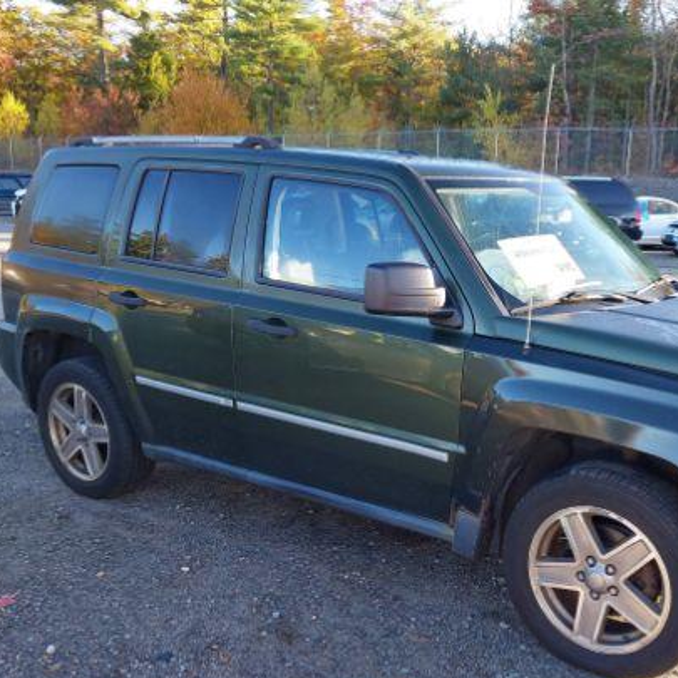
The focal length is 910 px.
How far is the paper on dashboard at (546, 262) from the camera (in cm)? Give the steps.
Edges: (525, 235), (561, 296)
Physical span ≈ 30.5 cm
Apparent span = √((561 - 525)² + (296 - 235)²) = 71 px
Depth = focal length · physical span / apparent span = 910 · 30.5 / 71 = 390.9 cm
